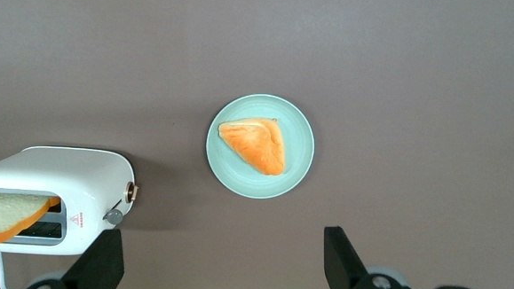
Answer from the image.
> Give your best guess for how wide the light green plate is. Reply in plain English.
Width-wise, the light green plate comes in at 201 millimeters.
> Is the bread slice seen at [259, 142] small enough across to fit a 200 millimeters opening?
yes
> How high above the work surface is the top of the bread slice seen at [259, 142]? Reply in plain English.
The top of the bread slice seen at [259, 142] is 43 millimeters above the work surface.
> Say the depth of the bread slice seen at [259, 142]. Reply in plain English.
The depth at the bread slice seen at [259, 142] is 613 millimeters.
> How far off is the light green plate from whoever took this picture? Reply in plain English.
As far as I can tell, the light green plate is 655 millimeters from the camera.
